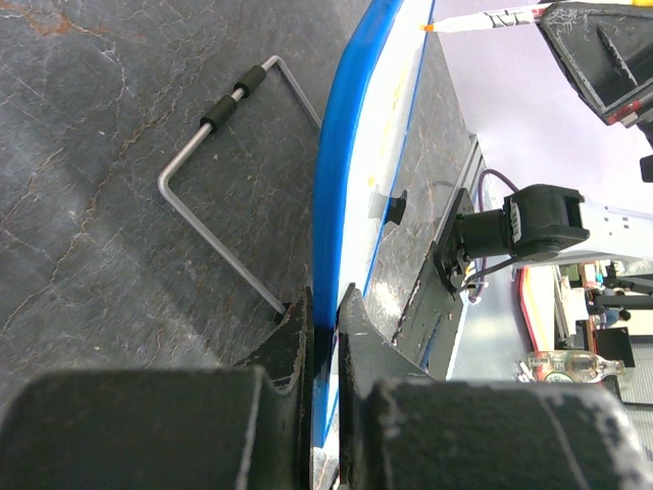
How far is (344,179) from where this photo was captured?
0.086 m

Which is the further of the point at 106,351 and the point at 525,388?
the point at 106,351

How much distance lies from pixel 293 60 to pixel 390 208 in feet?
0.467

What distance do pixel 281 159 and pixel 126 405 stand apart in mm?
255

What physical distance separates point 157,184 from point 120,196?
2.0 centimetres

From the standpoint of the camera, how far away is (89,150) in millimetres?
170

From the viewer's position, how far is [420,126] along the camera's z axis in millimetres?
527

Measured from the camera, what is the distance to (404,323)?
397mm

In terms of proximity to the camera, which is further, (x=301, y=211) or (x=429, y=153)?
(x=429, y=153)

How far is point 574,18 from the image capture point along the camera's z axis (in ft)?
0.810

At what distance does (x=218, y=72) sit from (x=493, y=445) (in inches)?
10.00

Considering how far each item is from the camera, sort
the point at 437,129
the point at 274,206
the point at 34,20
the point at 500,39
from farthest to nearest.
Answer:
the point at 500,39 → the point at 437,129 → the point at 274,206 → the point at 34,20

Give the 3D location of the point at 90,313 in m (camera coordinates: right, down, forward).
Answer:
(-0.099, 0.028, 0.161)

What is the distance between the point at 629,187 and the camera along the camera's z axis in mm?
736

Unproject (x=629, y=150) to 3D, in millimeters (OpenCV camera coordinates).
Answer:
(520, -167, 695)

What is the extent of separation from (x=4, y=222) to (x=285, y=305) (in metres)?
0.151

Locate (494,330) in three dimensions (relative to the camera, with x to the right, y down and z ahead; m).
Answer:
(0.275, 0.144, 0.678)

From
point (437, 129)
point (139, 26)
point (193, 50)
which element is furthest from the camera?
point (437, 129)

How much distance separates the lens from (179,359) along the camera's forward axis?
191 mm

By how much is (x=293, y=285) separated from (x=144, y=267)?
0.343 ft

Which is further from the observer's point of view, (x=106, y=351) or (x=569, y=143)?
(x=569, y=143)

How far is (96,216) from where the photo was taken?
169 millimetres

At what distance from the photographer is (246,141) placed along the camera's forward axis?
25.0 centimetres
